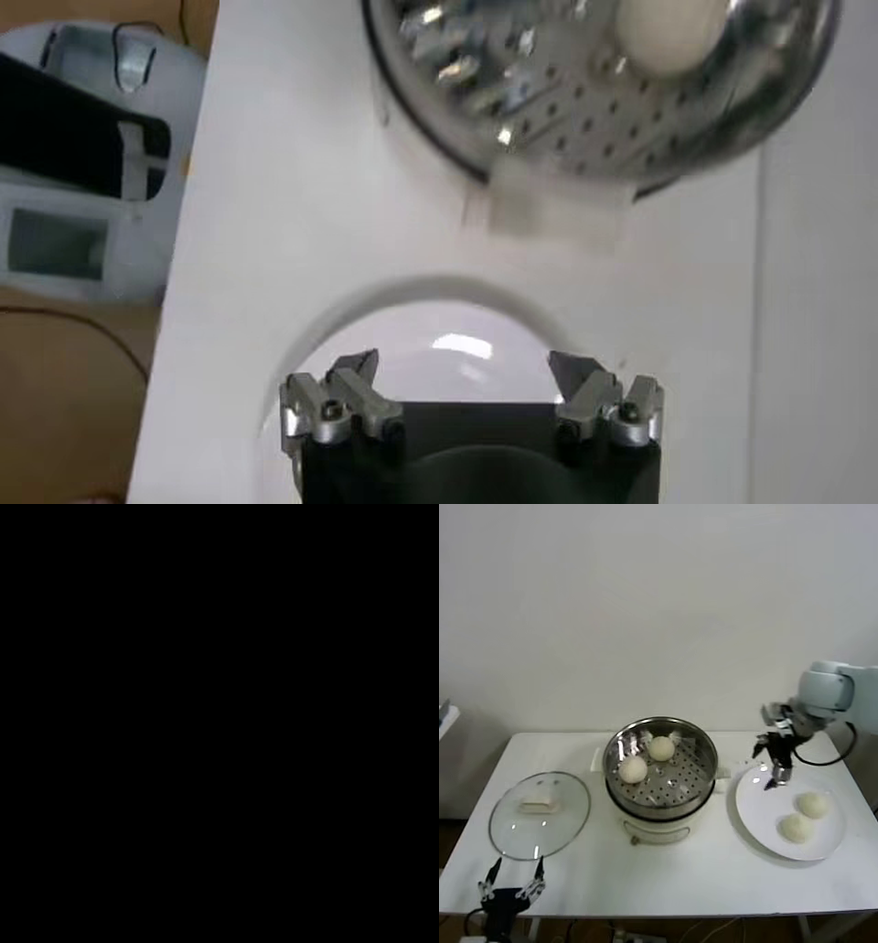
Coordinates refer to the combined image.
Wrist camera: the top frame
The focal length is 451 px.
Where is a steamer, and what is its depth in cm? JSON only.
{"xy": [549, 124], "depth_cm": 31.3}
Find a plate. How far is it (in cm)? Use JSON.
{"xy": [453, 331], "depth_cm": 41.8}
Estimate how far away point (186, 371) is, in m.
0.400
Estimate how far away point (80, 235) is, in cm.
86.8
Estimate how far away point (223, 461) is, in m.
0.397
